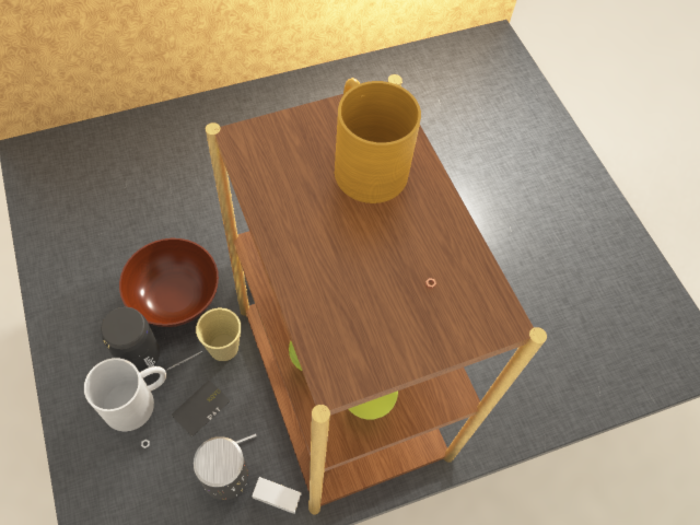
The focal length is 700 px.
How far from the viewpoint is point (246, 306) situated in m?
1.241

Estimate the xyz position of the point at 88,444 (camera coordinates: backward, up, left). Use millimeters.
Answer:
(-1140, -300, 431)

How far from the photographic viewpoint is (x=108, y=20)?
1.281m

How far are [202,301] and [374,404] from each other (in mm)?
503

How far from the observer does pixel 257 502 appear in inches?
43.80

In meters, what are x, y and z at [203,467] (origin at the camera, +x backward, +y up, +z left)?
(-1.027, -0.302, 0.215)

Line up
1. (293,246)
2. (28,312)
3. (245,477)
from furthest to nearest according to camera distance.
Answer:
1. (28,312)
2. (245,477)
3. (293,246)

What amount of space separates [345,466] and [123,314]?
434mm

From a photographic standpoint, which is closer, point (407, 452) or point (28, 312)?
point (407, 452)

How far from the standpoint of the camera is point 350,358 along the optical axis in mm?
696

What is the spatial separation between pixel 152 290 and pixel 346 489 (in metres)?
0.499

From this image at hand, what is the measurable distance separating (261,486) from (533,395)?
0.488 meters

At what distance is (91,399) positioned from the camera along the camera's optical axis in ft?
3.570

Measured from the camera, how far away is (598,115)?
258.8 cm

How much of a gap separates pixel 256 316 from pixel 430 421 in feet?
1.444

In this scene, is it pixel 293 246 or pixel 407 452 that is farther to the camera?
pixel 407 452

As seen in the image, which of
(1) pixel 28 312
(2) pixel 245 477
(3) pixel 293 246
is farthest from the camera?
(1) pixel 28 312

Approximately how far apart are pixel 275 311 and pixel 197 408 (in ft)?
0.997

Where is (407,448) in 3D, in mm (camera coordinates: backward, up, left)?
(-1151, -305, -94)

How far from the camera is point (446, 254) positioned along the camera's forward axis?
29.95 inches

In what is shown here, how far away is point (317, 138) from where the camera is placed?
0.828 m

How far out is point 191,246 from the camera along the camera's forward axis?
1.272m
